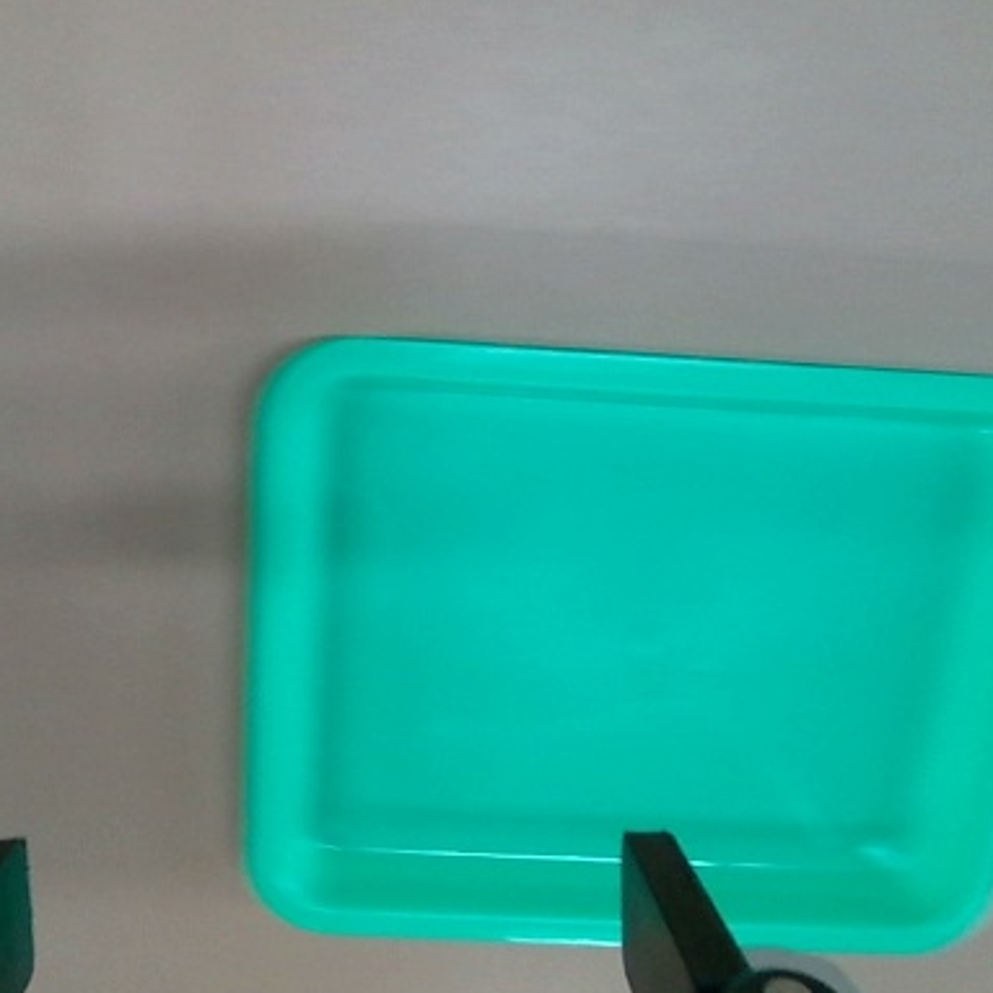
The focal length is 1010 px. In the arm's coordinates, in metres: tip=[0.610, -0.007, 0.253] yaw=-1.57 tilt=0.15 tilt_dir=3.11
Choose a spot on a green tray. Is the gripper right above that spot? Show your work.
Green tray: pixel (745, 610)
Spot straight below the gripper: (361, 470)
Offset right in the image ≈ 0.162 m
Offset up in the image ≈ -0.065 m
Image right, in the arm's axes = (cos(yaw), sin(yaw)) = (cos(-1.57), sin(-1.57)) = (0.001, -1.000)
Image up, in the arm's axes = (-sin(yaw), cos(yaw)) = (1.000, 0.001)
Move = offset right × image right + offset up × image up = 0.162 × (0.001, -1.000) + (-0.065) × (1.000, 0.001) = (-0.065, -0.162) m
Goal = tip + move = (0.610, -0.007) + (-0.065, -0.162) = (0.545, -0.169) m
Length of the move = √((-0.065)² + (-0.162)²) = 0.175 m
Lined up (within 0.02 m)? 0.175 ≥ 0.02, so no
